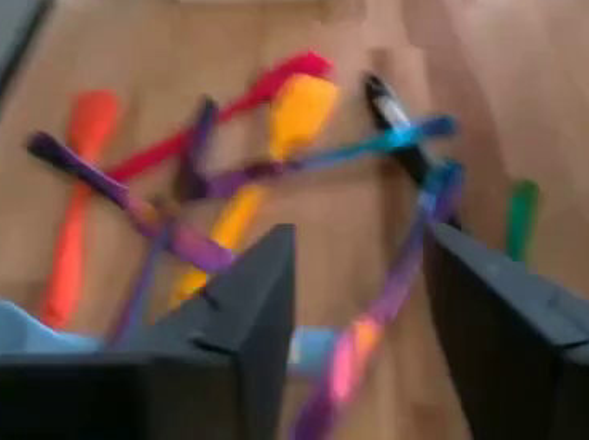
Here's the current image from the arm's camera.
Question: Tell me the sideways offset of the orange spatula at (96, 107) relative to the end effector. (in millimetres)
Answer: Close to 193 millimetres to the left.

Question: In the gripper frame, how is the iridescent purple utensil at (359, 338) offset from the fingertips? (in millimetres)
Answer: You'd move 12 millimetres to the right, 136 millimetres down and 129 millimetres forward.

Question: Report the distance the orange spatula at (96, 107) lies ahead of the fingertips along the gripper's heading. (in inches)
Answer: The orange spatula at (96, 107) is 12.2 inches ahead.

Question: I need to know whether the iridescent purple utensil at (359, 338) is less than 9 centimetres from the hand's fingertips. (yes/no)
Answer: No.

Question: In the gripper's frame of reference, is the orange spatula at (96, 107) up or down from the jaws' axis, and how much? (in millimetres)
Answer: The up/down move of the end effector in its own frame that lines it up with the orange spatula at (96, 107) is 58 millimetres down.

